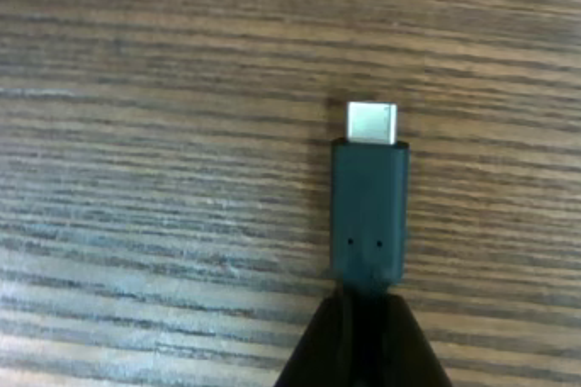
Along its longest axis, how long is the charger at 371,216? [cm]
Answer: 3.1 cm
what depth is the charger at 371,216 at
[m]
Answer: 0.088 m
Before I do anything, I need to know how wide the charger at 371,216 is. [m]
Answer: 0.012 m
